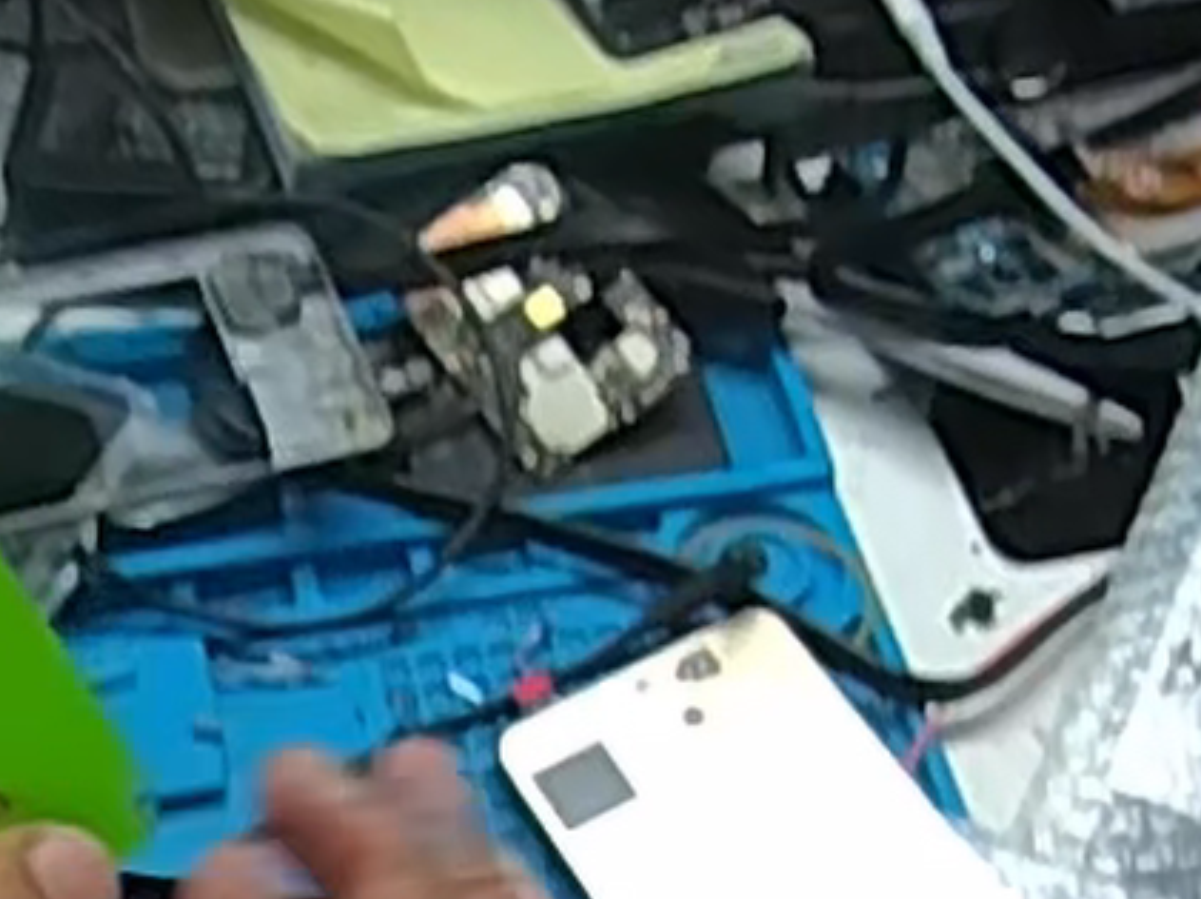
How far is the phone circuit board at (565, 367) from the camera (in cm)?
53.4
